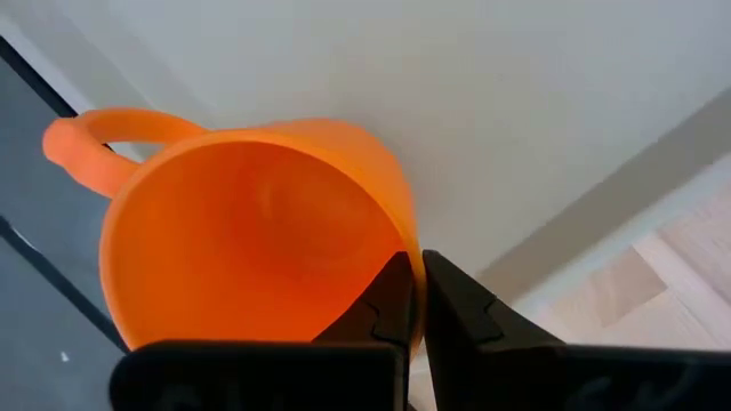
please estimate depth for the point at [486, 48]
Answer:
16.3 cm
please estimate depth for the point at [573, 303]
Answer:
18.3 cm
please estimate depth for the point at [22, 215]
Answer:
24.1 cm
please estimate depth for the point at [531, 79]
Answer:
16.2 cm
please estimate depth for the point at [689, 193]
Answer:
14.3 cm
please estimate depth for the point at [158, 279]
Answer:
11.4 cm
